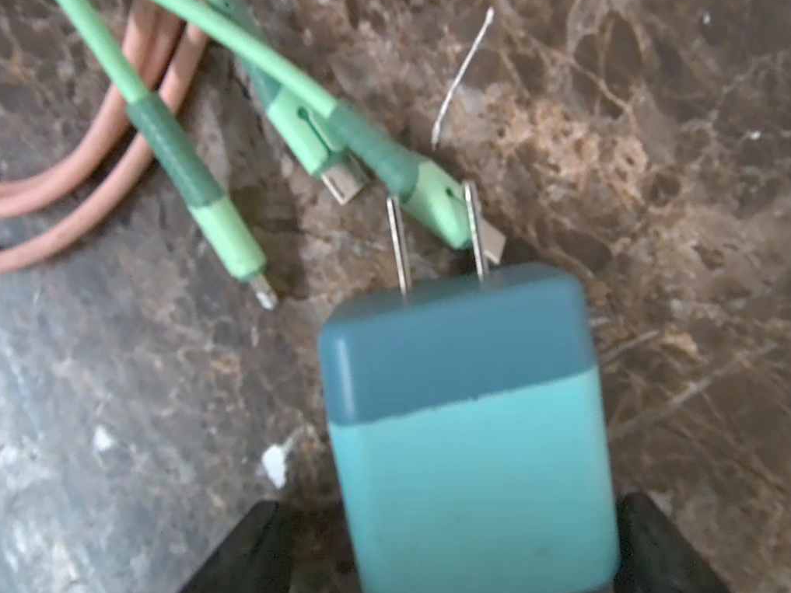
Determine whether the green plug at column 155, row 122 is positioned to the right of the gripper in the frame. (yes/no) No
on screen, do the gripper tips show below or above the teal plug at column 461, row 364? Below
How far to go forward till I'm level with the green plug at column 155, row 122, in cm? About 2.1 cm
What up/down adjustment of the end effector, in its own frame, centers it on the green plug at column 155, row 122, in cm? Up 6.4 cm
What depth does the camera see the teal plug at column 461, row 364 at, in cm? About 7.5 cm
